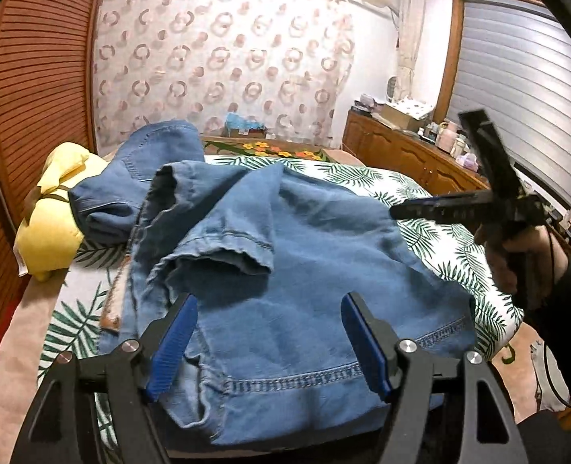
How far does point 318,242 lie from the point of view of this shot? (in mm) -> 230 millimetres
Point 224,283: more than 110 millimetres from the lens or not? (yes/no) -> yes
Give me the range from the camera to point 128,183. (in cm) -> 21 centimetres
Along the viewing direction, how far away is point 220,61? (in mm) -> 1542 millimetres
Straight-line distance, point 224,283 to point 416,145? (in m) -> 1.75 metres
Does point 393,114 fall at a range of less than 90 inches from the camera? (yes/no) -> yes
